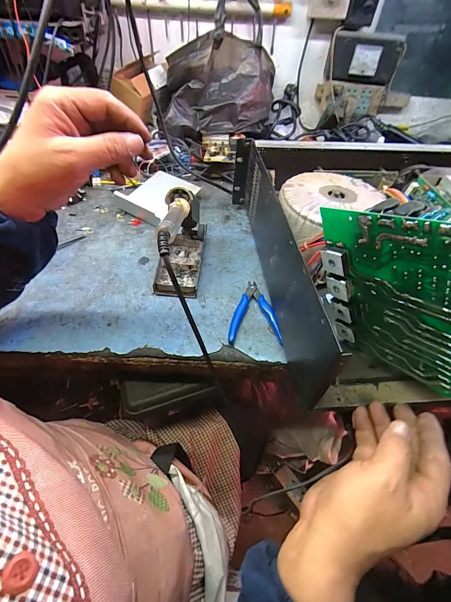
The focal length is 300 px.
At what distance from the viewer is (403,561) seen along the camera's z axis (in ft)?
3.058

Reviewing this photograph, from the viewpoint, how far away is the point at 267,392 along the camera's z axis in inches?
35.63

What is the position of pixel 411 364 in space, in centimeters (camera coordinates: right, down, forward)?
(20.8, 7.1, 33.1)

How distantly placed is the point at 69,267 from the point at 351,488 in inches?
19.86

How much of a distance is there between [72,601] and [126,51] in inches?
45.02

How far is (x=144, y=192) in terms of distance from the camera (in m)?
0.719

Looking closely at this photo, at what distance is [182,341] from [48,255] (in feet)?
0.634

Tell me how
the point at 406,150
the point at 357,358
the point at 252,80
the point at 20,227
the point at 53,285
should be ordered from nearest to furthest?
the point at 20,227
the point at 357,358
the point at 53,285
the point at 406,150
the point at 252,80

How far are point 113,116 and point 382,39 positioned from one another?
815 millimetres

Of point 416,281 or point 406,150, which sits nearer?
point 416,281

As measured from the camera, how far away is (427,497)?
231 mm

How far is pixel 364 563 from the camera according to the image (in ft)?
0.707

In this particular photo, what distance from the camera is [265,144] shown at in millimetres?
559

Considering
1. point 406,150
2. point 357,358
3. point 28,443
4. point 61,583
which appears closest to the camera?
point 61,583

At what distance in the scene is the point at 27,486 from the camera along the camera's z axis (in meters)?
0.192

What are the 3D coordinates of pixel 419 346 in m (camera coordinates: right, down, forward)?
(0.199, 0.046, 0.304)

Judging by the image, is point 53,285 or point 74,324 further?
point 53,285

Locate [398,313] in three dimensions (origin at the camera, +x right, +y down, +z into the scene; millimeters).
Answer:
(175, 12, 300)

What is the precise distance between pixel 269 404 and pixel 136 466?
0.600 meters

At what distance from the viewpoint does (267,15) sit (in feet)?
2.416

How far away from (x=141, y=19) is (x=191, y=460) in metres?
1.074

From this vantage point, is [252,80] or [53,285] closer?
[53,285]

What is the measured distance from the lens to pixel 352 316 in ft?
1.193
